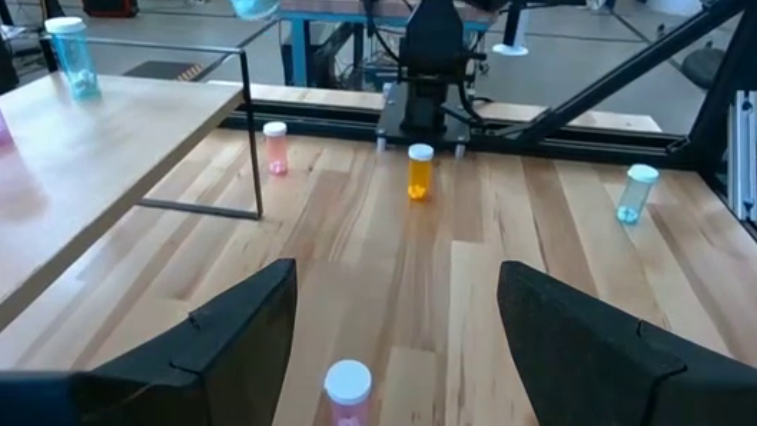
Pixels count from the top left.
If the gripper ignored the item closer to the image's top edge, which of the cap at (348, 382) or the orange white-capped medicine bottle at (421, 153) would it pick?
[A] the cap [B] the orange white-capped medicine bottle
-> A
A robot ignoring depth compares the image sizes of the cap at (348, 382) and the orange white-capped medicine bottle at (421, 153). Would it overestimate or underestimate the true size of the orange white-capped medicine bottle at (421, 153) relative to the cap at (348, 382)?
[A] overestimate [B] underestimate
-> B
